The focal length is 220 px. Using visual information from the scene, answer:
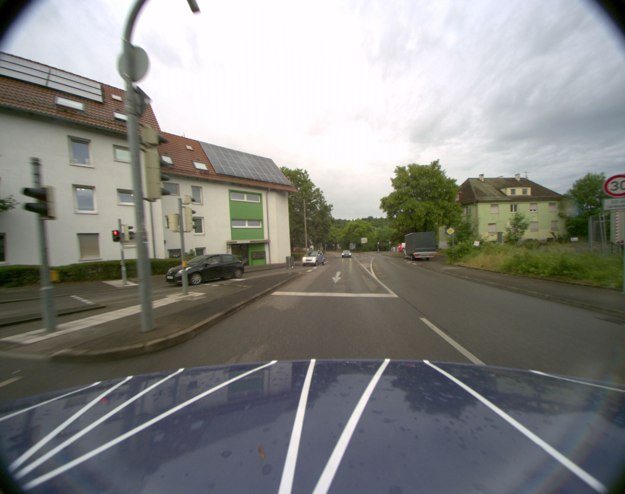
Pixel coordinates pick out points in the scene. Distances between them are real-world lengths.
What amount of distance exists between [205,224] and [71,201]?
8.48 metres

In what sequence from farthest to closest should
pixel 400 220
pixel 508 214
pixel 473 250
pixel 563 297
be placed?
pixel 508 214
pixel 400 220
pixel 473 250
pixel 563 297

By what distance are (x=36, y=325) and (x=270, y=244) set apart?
1957cm

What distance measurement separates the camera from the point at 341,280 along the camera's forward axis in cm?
1125

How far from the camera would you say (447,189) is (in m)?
28.7

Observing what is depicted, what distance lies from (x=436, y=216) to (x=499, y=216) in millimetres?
13110

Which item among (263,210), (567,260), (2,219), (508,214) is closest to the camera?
(567,260)

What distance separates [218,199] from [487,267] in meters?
21.4

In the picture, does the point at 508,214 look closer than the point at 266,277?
No

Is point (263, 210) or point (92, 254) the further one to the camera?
point (263, 210)

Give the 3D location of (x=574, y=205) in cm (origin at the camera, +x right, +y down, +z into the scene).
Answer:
(4198, -711, 3534)

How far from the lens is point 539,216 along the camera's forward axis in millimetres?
34230

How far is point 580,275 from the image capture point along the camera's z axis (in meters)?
7.55

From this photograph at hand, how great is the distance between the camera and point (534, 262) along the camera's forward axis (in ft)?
30.5

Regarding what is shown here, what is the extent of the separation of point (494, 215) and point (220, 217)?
38.2 metres

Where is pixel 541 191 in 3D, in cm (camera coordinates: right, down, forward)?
(3716, -938, 3573)

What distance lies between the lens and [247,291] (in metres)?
7.94

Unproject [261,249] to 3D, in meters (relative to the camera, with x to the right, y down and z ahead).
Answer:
(-5.66, -0.03, 23.78)

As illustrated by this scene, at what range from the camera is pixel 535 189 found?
3596 centimetres

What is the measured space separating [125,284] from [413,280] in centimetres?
1455

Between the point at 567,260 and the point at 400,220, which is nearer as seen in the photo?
the point at 567,260

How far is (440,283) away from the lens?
10.1 meters

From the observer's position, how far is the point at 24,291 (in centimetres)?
971
